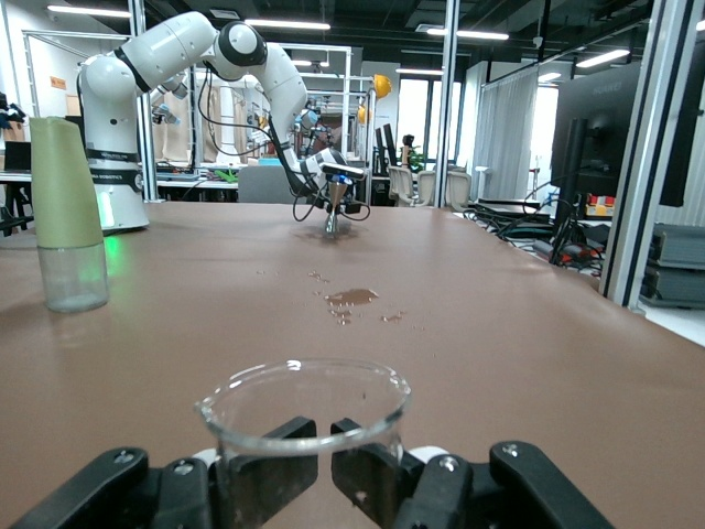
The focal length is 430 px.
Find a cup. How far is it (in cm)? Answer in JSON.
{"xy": [304, 430], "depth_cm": 13.8}
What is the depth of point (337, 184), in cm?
112.2
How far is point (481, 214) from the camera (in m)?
1.499
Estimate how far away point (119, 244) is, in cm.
93.1
